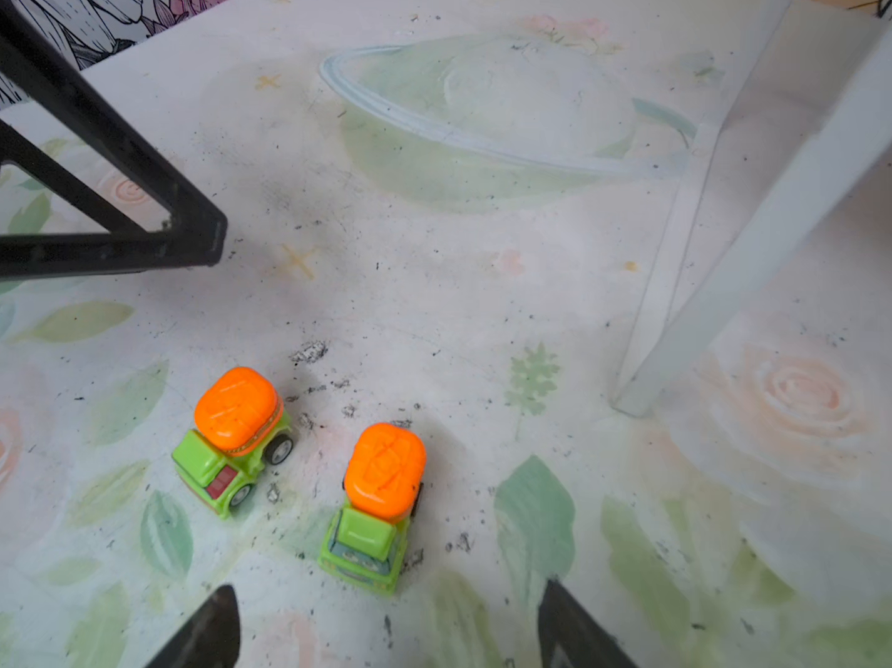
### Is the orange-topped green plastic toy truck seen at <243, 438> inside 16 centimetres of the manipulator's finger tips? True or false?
true

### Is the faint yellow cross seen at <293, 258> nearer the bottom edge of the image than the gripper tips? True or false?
false

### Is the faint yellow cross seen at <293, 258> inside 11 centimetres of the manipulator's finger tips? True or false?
false

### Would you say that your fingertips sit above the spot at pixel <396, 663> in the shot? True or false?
true

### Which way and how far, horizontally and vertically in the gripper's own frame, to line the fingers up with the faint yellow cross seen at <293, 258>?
left 5.1 centimetres, then up 3.1 centimetres

